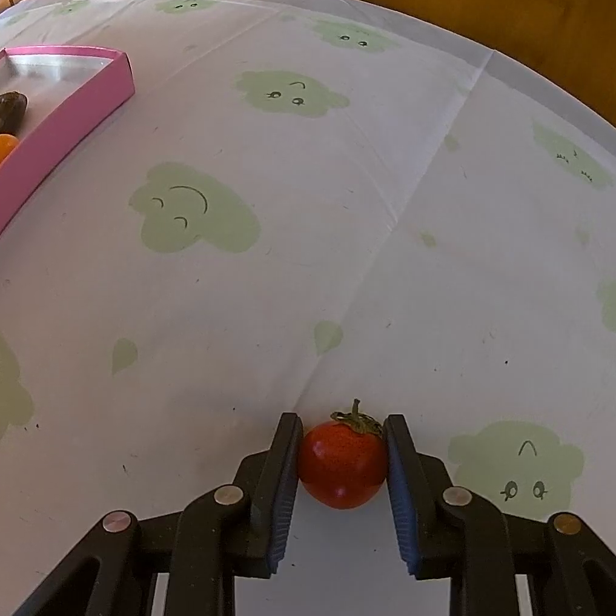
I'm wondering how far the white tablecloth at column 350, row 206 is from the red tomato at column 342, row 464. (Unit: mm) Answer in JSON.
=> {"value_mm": 108}
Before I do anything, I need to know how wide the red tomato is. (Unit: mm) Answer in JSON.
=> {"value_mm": 30}
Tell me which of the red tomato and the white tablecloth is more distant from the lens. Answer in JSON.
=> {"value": "white tablecloth"}
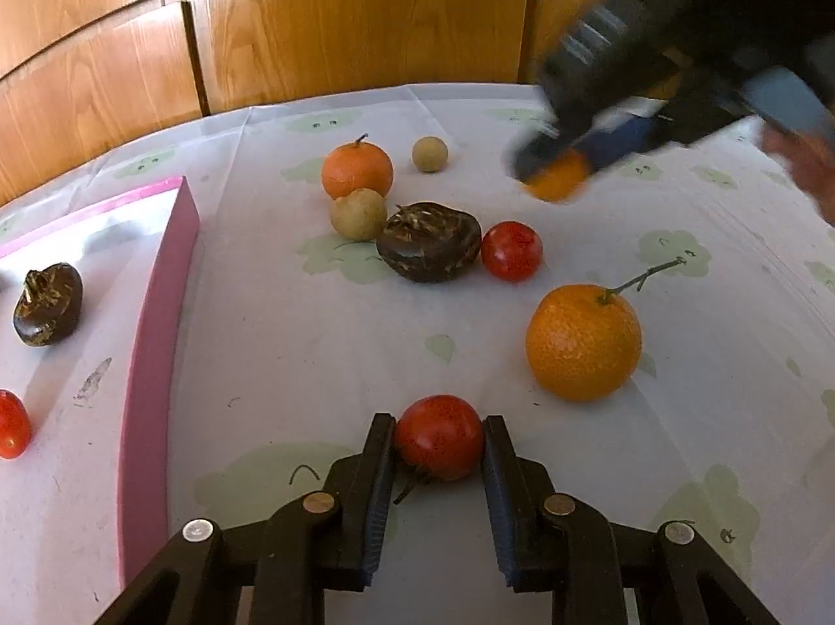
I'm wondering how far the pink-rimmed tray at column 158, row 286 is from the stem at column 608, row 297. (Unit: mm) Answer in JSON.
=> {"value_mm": 165}
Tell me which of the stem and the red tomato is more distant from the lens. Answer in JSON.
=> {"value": "red tomato"}
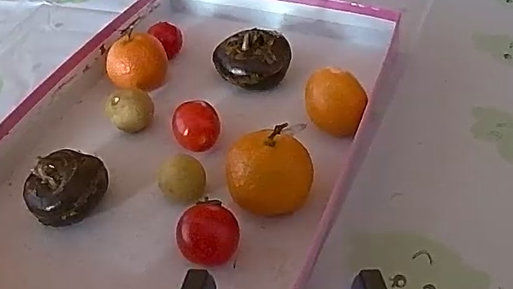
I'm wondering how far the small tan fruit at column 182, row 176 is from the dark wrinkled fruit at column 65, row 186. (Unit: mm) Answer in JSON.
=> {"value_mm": 57}
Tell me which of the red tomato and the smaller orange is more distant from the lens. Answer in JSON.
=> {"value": "smaller orange"}
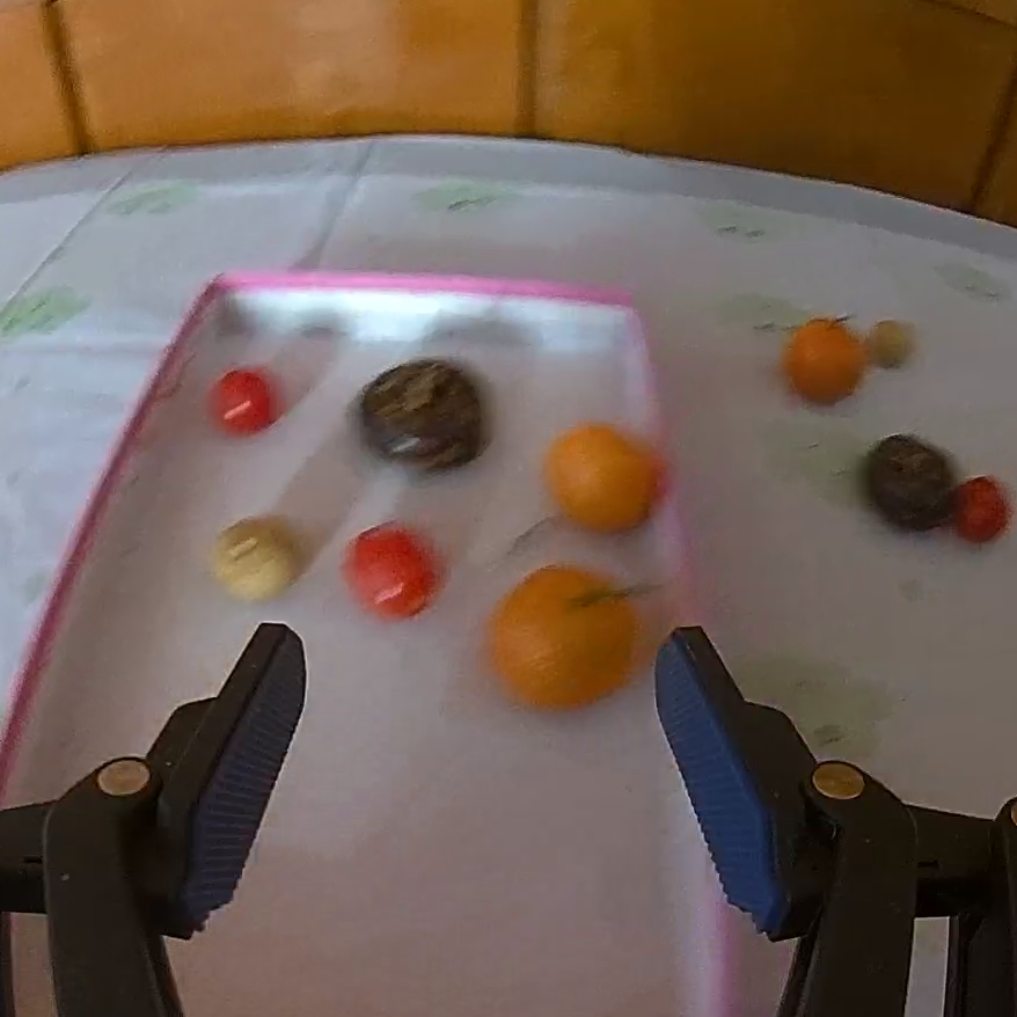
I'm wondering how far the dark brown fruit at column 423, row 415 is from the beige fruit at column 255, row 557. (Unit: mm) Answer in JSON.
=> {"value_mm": 78}
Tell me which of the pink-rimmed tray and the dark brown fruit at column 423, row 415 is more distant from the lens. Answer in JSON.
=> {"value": "pink-rimmed tray"}
